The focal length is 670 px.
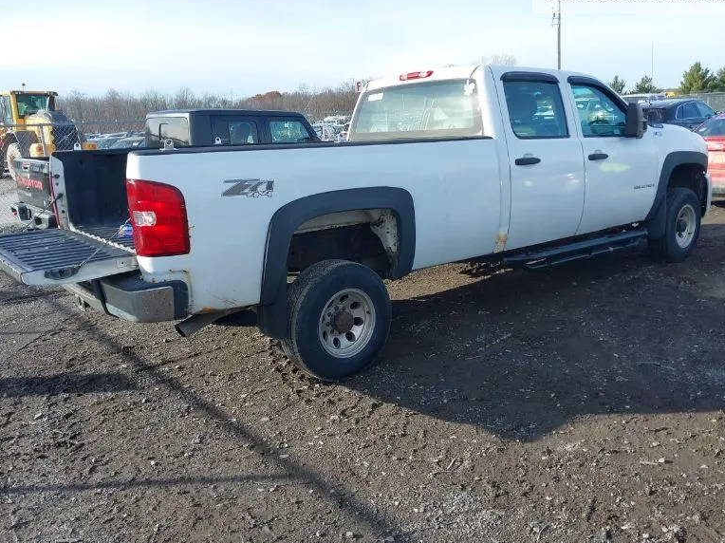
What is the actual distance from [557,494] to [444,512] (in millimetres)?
568

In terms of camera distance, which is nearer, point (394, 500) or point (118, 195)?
point (394, 500)

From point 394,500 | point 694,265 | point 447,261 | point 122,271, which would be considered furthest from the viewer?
point 694,265

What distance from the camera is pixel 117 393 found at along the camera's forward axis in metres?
4.53

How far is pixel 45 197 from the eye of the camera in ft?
17.5

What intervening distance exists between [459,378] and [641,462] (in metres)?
1.38

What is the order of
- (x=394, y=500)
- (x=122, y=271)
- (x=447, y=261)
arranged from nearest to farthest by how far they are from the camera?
1. (x=394, y=500)
2. (x=122, y=271)
3. (x=447, y=261)

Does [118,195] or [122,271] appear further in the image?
[118,195]

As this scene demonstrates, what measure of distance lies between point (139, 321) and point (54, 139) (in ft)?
48.4

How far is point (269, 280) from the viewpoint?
4087 millimetres

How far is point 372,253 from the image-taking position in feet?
16.9

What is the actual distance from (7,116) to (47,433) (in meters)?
23.0

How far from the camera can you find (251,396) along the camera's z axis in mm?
4436

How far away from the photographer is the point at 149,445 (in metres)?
3.81

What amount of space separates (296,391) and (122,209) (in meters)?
2.33

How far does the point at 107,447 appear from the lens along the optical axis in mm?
3806

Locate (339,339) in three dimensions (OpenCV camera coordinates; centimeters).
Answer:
(-16, 46, 458)

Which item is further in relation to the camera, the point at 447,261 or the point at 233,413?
the point at 447,261

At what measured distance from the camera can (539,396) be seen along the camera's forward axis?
4.27 m

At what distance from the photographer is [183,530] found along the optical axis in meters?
3.02

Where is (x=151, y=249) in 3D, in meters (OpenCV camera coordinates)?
(-1.17, -0.12, 3.70)

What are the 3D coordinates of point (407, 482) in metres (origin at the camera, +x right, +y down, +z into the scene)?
(0.22, 1.06, 3.36)

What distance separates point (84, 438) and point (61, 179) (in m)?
2.21
